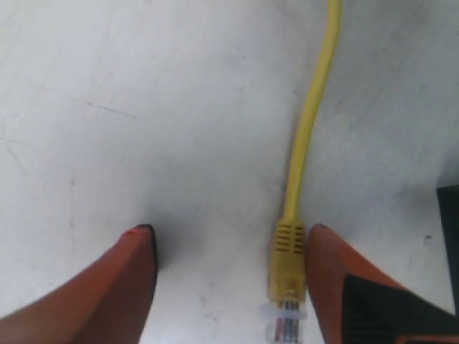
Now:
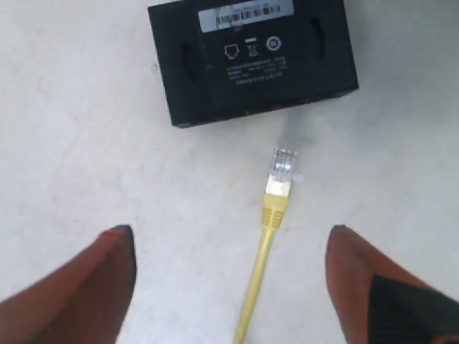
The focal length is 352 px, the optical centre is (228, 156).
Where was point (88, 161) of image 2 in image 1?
out of view
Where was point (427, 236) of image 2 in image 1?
out of view
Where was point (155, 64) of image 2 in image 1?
[433, 237]
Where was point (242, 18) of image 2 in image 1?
out of view
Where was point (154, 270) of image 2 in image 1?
out of view
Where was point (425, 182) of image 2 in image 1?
out of view
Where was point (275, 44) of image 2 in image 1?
out of view
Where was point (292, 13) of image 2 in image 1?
out of view
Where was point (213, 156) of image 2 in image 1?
out of view
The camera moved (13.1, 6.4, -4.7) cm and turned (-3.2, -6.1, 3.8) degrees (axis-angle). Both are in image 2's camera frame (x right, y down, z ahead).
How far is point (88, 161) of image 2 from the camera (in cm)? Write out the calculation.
In image 1: out of view, so can't triangulate
Depth by eye ≈ 17.9 cm
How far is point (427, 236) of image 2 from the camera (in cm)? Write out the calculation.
In image 1: out of view, so can't triangulate
Depth by eye ≈ 17.8 cm
